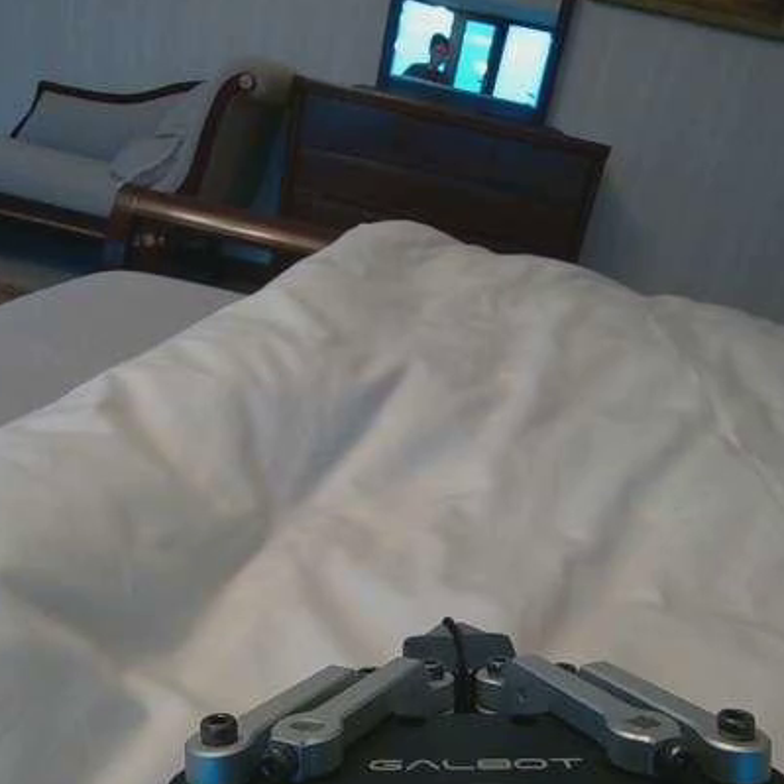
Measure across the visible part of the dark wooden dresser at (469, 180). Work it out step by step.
Physical size ≈ 111.9 cm
Edges: (289, 147), (592, 203)
Size in the image = sqrt((592 - 289)^2 + (203 - 147)^2) = 308 px
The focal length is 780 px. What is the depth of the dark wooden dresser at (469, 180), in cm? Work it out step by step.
Distance = focal length * physical size / size in the image = 780 * 111.9 / 308 = 283.4 cm
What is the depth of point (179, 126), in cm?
271.6
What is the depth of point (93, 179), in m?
2.735
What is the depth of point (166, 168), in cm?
270.9
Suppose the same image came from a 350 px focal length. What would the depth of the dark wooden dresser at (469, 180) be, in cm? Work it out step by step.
Distance = focal length * physical size / size in the image = 350 * 111.9 / 308 = 127.2 cm
